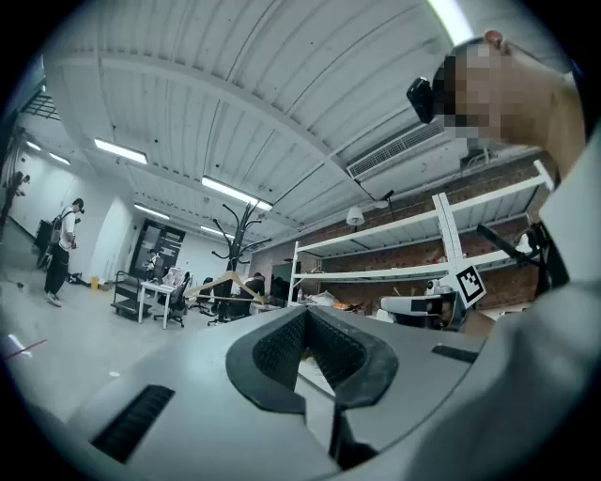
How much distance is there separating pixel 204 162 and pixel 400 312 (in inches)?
111.68

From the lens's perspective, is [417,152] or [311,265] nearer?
[417,152]

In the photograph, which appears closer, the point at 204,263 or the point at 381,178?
the point at 381,178

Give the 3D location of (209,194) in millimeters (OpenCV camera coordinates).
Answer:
(-1858, -885, 2469)

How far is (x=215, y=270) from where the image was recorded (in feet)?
16.399

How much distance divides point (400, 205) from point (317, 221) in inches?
70.17

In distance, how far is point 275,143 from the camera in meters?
1.613

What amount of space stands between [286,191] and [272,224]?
174.1 cm

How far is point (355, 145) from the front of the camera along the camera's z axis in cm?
151.1

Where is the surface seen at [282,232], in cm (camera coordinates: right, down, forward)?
(-66.3, -21.3, 447.1)

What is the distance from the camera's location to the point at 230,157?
1843mm

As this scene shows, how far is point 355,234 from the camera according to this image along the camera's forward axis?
1544mm

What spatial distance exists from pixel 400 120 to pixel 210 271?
6.510 m

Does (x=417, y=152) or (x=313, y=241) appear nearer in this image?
(x=417, y=152)

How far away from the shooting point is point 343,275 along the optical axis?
4.801ft

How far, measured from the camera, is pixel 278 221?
3.355m

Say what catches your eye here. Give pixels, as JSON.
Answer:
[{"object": "hanger", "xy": [225, 282]}]

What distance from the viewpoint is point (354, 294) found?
192.8 centimetres
